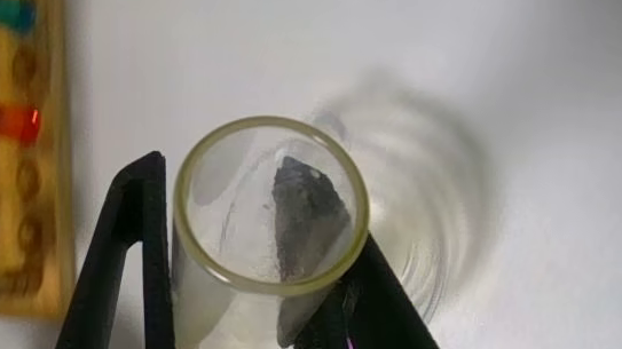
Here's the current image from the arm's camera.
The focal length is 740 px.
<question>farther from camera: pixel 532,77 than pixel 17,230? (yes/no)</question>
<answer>no</answer>
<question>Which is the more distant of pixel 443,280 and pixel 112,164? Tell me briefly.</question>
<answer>Probably pixel 112,164.</answer>
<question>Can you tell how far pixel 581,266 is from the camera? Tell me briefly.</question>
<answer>0.281 m, roughly.</answer>
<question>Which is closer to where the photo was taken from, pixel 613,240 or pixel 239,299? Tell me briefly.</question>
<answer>Pixel 239,299 is in front.</answer>
